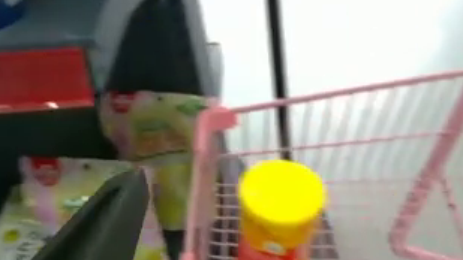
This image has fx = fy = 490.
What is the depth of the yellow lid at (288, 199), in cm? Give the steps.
Physical size ≈ 6.9 cm
Opposite edges: (245, 171), (315, 217)
Size in the image = sqrt((315 - 245)^2 + (217 - 171)^2) = 84 px
Distance from the camera = focal length * physical size / size in the image = 490 * 6.9 / 84 = 40.2 cm
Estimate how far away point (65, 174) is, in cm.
59.1
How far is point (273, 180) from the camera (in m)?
0.392
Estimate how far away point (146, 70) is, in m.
0.684
